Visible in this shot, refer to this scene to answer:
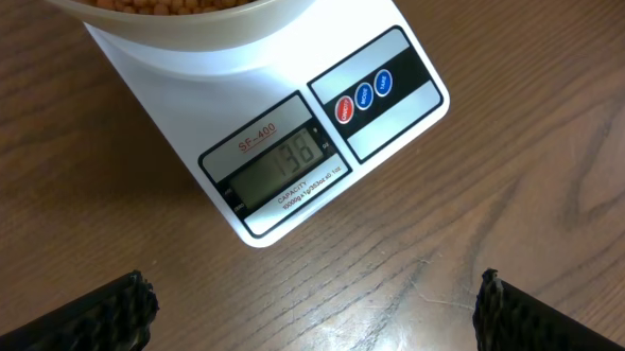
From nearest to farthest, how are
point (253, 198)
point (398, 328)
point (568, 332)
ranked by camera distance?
point (568, 332), point (253, 198), point (398, 328)

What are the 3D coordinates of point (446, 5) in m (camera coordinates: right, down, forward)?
(0.092, -0.117, 0.235)

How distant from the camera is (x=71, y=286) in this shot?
18.7cm

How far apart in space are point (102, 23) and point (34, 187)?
13.5 centimetres

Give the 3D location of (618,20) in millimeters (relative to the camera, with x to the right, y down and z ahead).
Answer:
(229, -116, 253)

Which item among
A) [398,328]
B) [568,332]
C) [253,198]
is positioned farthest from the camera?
[398,328]

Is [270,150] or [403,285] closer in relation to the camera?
[270,150]

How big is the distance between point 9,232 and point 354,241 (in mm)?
191

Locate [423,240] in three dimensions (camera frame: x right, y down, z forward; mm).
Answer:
(71, 41, 218)

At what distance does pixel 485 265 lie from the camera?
0.22 m

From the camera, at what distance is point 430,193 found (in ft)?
0.72

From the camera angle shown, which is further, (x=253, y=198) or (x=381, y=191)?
(x=381, y=191)

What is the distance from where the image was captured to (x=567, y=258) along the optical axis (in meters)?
0.23

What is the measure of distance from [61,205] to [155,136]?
0.06 m

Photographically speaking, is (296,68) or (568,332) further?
(296,68)

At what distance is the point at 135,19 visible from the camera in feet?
0.32

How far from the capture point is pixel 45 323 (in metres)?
0.07

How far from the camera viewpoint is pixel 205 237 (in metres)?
0.20

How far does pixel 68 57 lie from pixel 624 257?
1.256 ft

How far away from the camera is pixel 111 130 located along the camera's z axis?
0.20 m

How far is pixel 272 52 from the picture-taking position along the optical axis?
0.629ft

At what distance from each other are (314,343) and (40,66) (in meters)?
0.22
